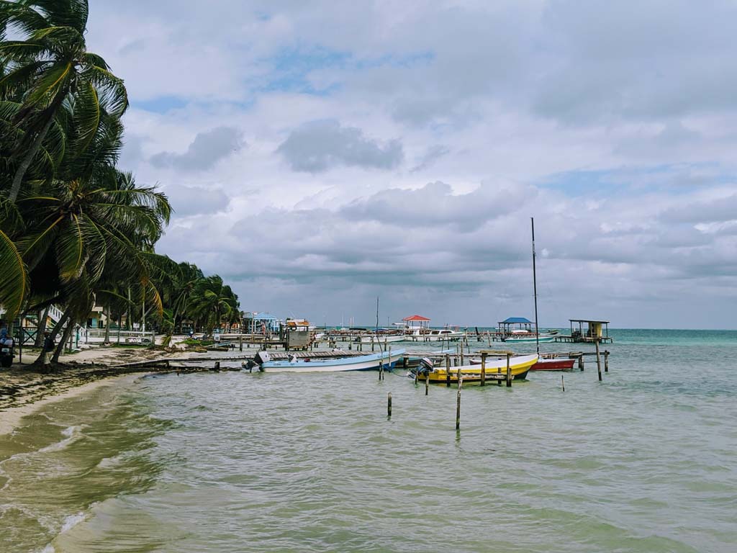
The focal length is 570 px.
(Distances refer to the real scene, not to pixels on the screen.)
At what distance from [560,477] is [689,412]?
13225mm

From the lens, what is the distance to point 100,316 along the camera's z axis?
60.3 m

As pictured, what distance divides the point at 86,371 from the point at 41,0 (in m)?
17.5

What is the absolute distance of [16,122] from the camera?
17.4m

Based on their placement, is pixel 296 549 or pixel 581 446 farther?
pixel 581 446

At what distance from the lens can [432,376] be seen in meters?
30.8

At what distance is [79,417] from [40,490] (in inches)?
319

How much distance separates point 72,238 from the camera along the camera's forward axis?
63.1 ft

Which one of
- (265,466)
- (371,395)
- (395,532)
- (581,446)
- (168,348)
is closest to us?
(395,532)

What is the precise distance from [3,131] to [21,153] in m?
0.89

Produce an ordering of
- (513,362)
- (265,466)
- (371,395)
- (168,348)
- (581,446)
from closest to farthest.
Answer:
(265,466) → (581,446) → (371,395) → (513,362) → (168,348)

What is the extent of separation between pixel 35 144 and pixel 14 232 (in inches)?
113

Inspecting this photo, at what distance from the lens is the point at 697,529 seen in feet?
31.8

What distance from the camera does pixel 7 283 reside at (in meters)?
14.7

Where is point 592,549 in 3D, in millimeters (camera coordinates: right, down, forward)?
(3457, 4201, 8766)

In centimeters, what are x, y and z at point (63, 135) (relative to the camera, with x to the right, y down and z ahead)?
(-1087, -505, 2028)

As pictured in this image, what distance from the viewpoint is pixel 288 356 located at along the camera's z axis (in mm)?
38969

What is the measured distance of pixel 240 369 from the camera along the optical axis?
126ft

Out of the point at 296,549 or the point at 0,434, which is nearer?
the point at 296,549

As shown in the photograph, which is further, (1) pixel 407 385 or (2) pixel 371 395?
(1) pixel 407 385

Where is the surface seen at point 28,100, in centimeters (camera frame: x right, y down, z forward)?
(-921, -477, 1540)

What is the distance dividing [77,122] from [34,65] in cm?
252

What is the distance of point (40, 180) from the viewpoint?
20.6m
